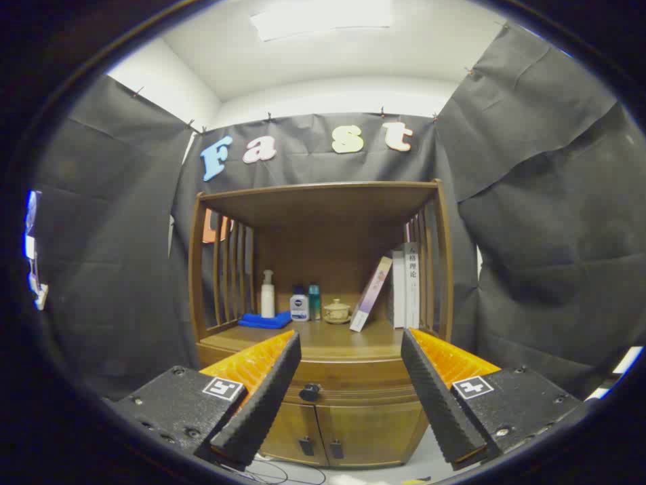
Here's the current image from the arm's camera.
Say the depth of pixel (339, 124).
Roughly 133.8 cm.
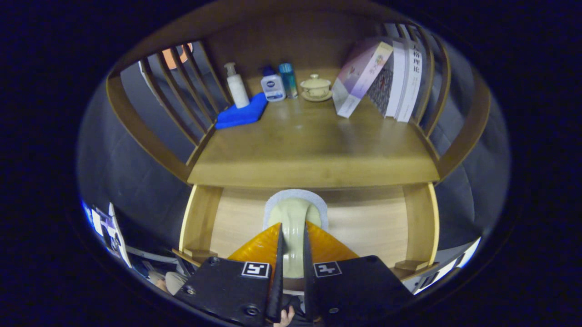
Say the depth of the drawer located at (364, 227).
Roughly 26.3 cm.
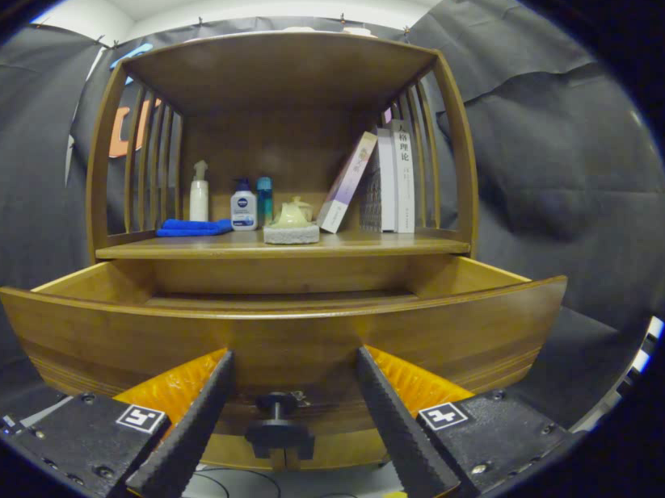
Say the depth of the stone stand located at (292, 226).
Roughly 33.5 cm.
